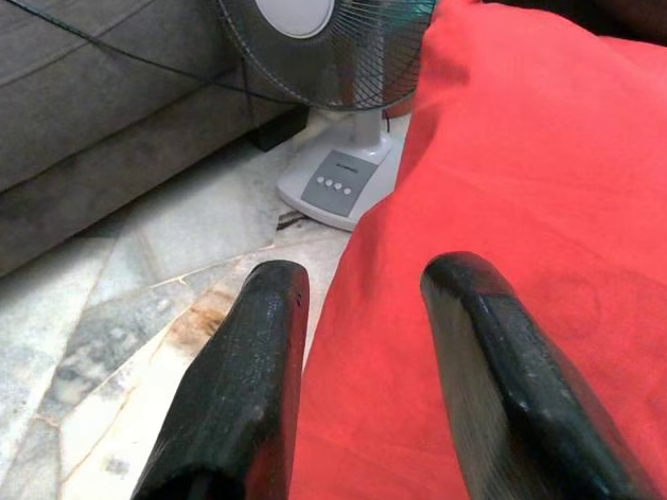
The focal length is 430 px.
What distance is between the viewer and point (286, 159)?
84.7 centimetres

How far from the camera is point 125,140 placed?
0.61 meters

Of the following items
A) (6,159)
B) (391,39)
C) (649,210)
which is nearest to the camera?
(649,210)

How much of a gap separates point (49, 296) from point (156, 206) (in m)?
0.23

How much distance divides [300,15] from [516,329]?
0.46 meters

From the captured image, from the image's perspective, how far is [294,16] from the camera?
1.463 feet

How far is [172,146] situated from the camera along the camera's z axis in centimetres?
68.1

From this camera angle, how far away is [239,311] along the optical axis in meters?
0.07

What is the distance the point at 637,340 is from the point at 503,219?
0.08 meters

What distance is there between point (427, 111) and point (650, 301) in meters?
0.15

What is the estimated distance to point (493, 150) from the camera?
22.9cm

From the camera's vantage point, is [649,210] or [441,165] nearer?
[649,210]

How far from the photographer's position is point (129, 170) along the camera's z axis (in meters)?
0.65

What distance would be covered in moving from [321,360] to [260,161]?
0.60 m

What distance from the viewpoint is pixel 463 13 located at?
0.855 ft

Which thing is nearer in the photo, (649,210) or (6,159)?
(649,210)

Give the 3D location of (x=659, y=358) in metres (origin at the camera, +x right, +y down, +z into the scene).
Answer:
(0.140, 0.047, 0.180)

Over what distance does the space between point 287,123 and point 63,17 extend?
17.31 inches

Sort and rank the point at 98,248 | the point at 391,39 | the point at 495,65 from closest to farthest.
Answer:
1. the point at 495,65
2. the point at 391,39
3. the point at 98,248

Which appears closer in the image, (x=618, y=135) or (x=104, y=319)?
(x=618, y=135)

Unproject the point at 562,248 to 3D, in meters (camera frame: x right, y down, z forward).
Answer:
(0.112, -0.001, 0.205)

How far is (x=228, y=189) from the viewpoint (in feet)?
2.66

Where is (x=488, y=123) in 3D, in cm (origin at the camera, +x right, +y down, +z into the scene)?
(8.5, -7.0, 23.2)
